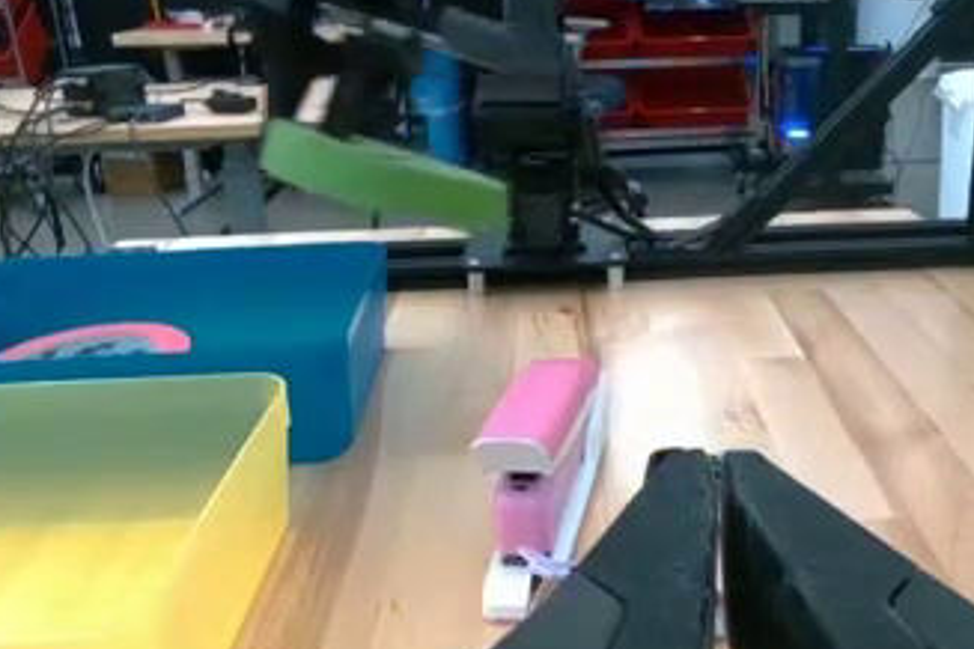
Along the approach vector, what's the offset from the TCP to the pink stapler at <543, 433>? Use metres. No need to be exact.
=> ~0.22 metres
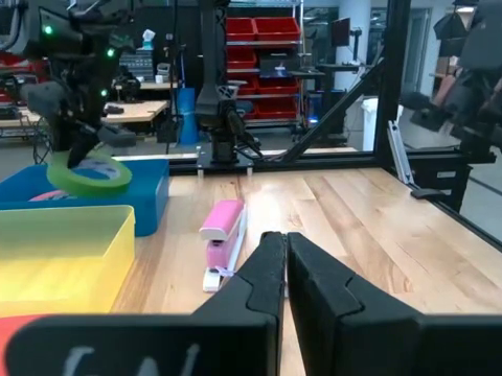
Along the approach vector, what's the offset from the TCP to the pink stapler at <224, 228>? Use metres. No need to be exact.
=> ~0.21 metres
